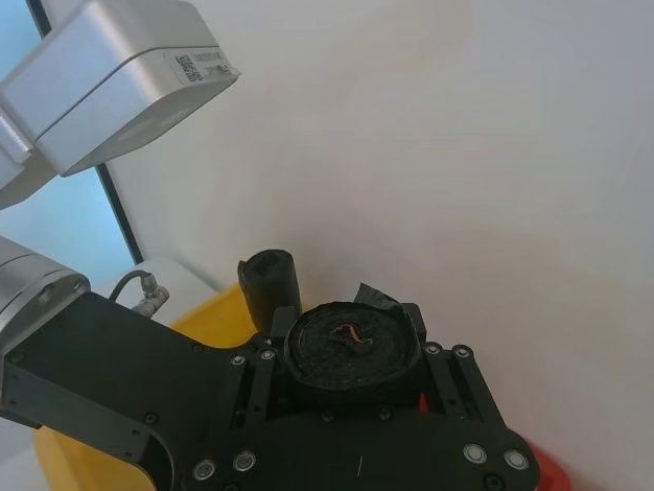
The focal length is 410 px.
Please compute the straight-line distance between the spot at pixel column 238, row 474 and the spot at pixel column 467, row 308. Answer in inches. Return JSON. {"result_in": 8.6}
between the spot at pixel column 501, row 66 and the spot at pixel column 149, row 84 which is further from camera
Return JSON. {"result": "spot at pixel column 501, row 66"}
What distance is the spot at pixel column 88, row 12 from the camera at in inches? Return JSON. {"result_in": 3.3}
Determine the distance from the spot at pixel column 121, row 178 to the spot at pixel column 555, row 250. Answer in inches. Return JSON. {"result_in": 30.3}
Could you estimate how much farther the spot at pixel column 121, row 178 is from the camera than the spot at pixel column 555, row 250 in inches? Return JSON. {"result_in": 22.1}
